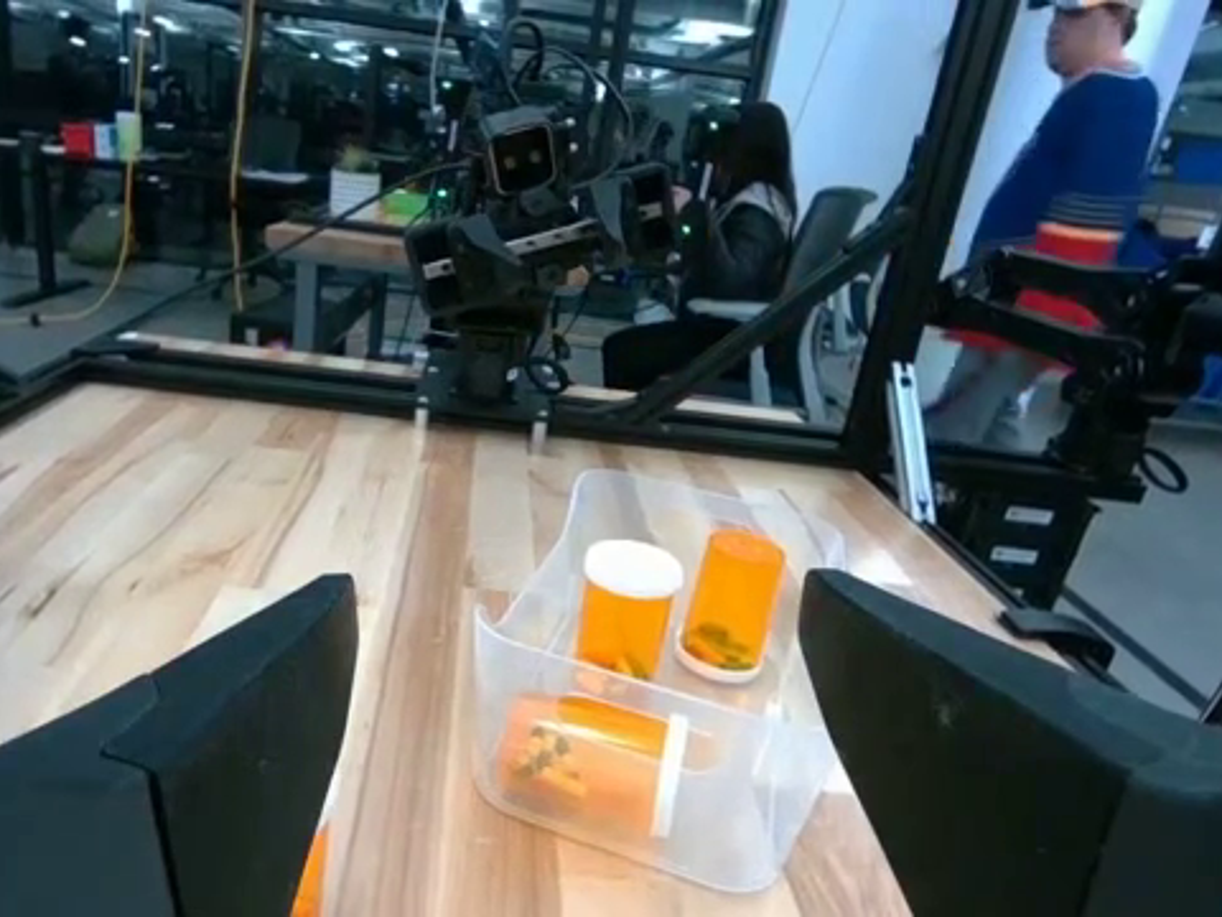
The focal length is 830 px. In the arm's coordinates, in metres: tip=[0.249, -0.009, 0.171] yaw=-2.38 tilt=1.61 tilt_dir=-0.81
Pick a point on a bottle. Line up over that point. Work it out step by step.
Bottle: at (719, 640)
Where the gripper would land: below the image
Error right in the image ≈ 0.118 m
Error up in the image ≈ 0.281 m
Image right, in the arm's axes = (cos(yaw), sin(yaw)) = (cos(-2.38), sin(-2.38)) = (-0.724, -0.690)
Image up, in the arm's axes = (-sin(yaw), cos(yaw)) = (0.690, -0.724)
Move = error right × image right + error up × image up = 0.118 × (-0.724, -0.690) + 0.281 × (0.690, -0.724) = (0.108, -0.285) m
Target = tip + move = (0.249, -0.009) + (0.108, -0.285) = (0.357, -0.294) m
Distance to move = √(0.108² + (-0.285)²) = 0.305 m
Lined up before the move (within 0.02 m)? 0.305 ≥ 0.02, so no
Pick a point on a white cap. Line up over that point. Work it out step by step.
White cap: at (635, 569)
Where the gripper would land: below the image
Error right in the image ≈ 0.061 m
Error up in the image ≈ 0.254 m
Image right, in the arm's axes = (cos(yaw), sin(yaw)) = (cos(-2.38), sin(-2.38)) = (-0.724, -0.690)
Image up, in the arm's axes = (-sin(yaw), cos(yaw)) = (0.690, -0.724)
Move = error right × image right + error up × image up = 0.061 × (-0.724, -0.690) + 0.254 × (0.690, -0.724) = (0.131, -0.226) m
Target = tip + move = (0.249, -0.009) + (0.131, -0.226) = (0.380, -0.235) m
Distance to move = √(0.131² + (-0.226)²) = 0.261 m
Lined up before the move (within 0.02 m)? 0.261 ≥ 0.02, so no
